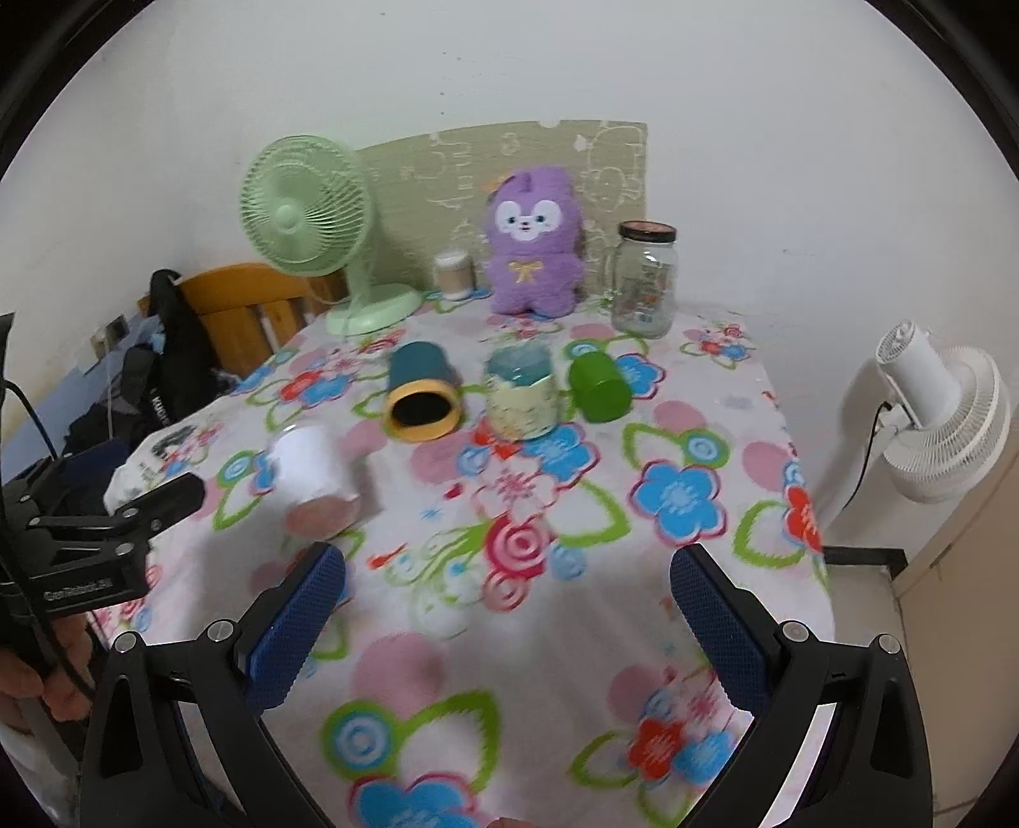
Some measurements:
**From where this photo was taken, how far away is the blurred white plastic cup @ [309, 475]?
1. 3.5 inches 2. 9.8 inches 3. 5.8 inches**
2

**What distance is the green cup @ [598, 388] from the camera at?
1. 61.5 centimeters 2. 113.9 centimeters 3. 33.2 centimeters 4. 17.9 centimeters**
3

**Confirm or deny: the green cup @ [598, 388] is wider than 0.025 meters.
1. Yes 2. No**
1

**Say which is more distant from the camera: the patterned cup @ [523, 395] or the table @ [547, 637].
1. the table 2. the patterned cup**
2

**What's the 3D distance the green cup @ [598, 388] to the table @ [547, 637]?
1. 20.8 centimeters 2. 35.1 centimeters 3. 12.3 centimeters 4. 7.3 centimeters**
1

